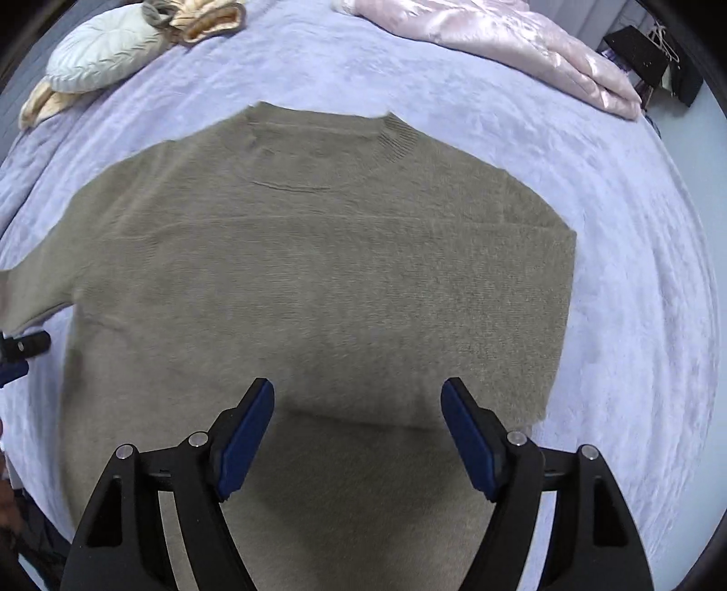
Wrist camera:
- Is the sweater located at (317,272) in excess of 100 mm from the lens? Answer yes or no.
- yes
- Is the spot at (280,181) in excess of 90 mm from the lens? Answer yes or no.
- yes
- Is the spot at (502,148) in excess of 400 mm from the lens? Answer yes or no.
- no
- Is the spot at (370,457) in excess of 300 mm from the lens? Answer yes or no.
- no
